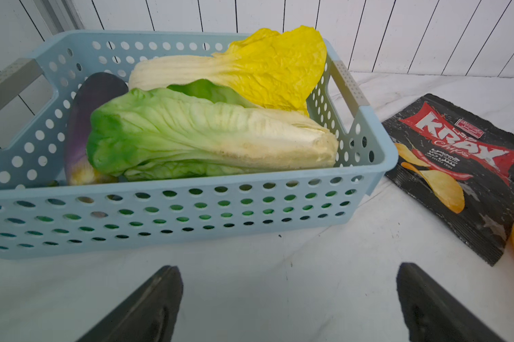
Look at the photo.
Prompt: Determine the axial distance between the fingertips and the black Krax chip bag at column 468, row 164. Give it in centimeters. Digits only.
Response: 15.3

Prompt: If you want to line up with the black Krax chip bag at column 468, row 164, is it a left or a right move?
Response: right

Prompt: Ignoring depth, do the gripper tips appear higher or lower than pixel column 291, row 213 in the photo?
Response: lower

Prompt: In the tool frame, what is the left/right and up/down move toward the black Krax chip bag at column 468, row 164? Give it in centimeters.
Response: right 20.8 / down 4.7

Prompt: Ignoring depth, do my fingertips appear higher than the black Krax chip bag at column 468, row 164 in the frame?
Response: no

